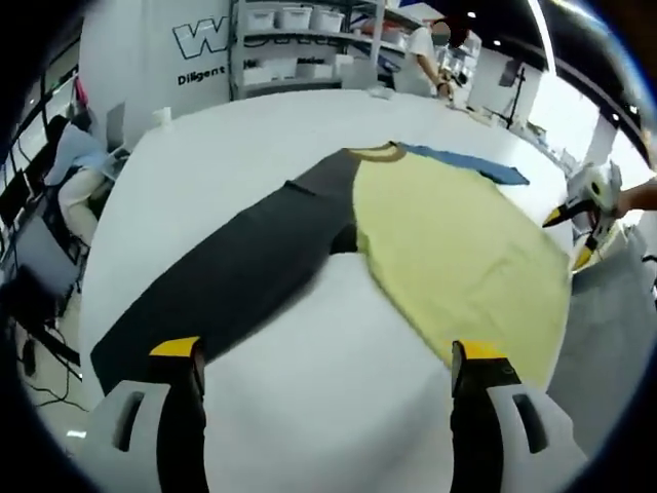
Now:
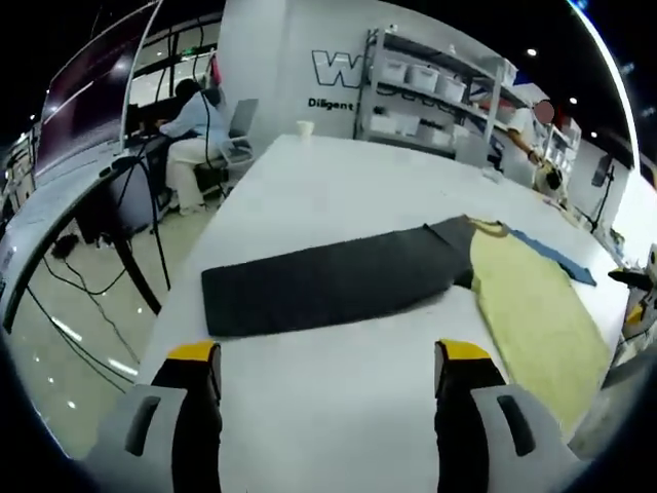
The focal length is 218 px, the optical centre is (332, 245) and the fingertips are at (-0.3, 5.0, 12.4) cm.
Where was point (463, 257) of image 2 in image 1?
[342, 206]
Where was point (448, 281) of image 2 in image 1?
[321, 253]
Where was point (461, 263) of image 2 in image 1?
[339, 217]
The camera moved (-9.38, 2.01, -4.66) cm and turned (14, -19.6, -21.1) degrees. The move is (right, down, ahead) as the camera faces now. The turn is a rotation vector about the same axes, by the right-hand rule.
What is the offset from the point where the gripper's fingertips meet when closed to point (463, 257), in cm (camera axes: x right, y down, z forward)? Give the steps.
Match in image 1: (342, 206)
Lens distortion: too large to triangulate
Depth ≈ 27.2 cm
Right of the camera ≈ 18.7 cm
Down from the camera ≈ 1.6 cm
From the fingertips = (right, down, depth) - fingertips = (18.7, 1.6, 27.2) - (-0.3, 5.0, 12.4) = (19.0, -3.4, 14.8) cm
If I closed now, would that point be between the fingertips? no
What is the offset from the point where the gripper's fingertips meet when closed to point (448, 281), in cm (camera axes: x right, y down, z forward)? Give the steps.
Match in image 1: (321, 253)
Lens distortion: too large to triangulate
Depth ≈ 22.7 cm
Right of the camera ≈ 13.5 cm
Down from the camera ≈ 4.2 cm
From the fingertips = (right, down, depth) - fingertips = (13.5, 4.2, 22.7) - (-0.3, 5.0, 12.4) = (13.8, -0.8, 10.3) cm
If I closed now, would that point be between the fingertips? no
